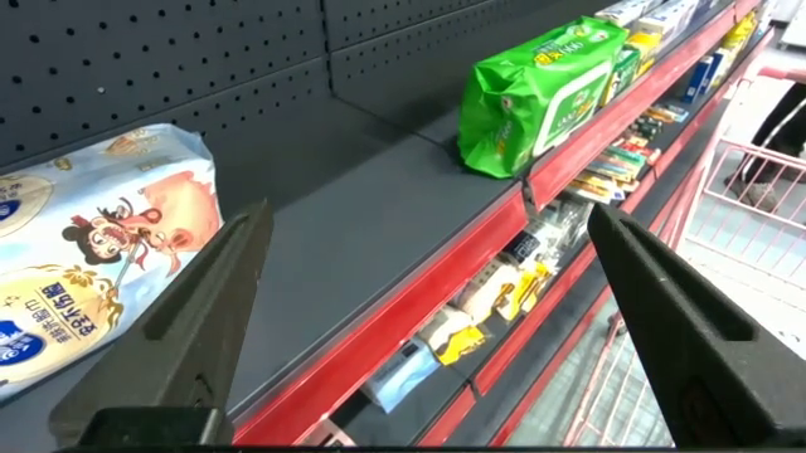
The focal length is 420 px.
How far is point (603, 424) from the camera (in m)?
1.108
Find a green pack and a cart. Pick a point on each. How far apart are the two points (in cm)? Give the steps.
Green pack: at (535, 86), depth ≈ 35.5 cm
Cart: at (739, 240), depth ≈ 167.7 cm
Gap in the image plane ≈ 127.8 cm
Depth gap = 167.7 - 35.5 = 132.2 cm
Total distance = √(gap in the image plane² + depth gap²) = √(127.8² + 132.2²) = 183.9 cm
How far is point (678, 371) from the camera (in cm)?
9.1
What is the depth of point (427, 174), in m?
0.430
